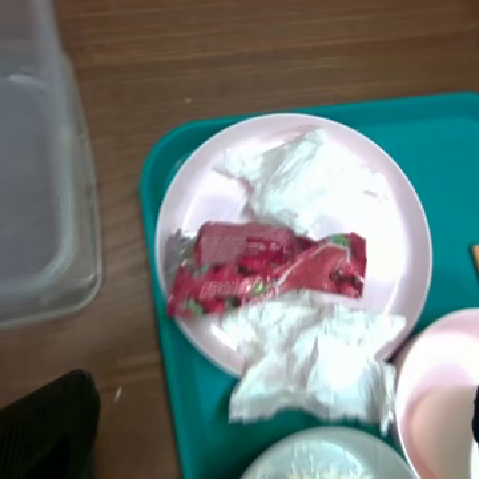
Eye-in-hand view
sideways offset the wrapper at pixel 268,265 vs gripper The horizontal offset in the image from the tool tip to the wrapper at pixel 268,265 is 1.2cm to the left.
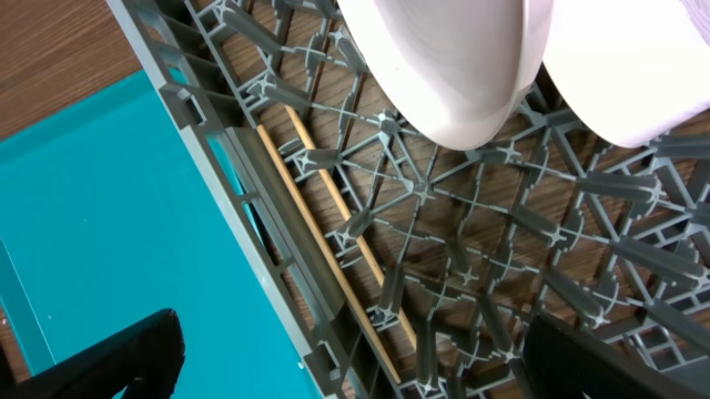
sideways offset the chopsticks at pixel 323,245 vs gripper The horizontal offset in the image from the tool tip to the chopsticks at pixel 323,245 is 2.5cm to the left.
